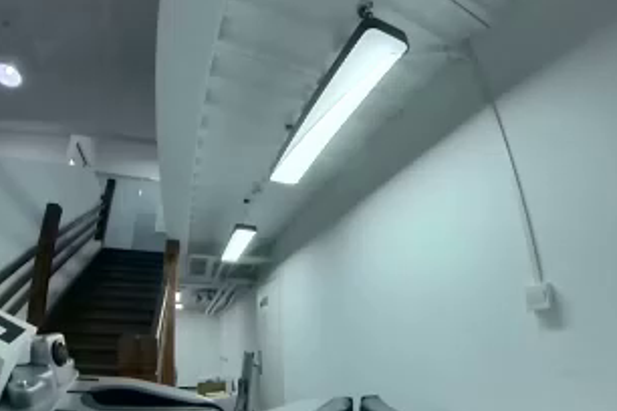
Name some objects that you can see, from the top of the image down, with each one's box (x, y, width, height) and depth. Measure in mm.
tube ceiling light: [270, 12, 139, 173]; 976 mm
tube ceiling light: [222, 226, 34, 38]; 2817 mm
dark wooden staircase: [44, 248, 121, 127]; 3400 mm
white wall socket: [526, 282, 28, 32]; 942 mm

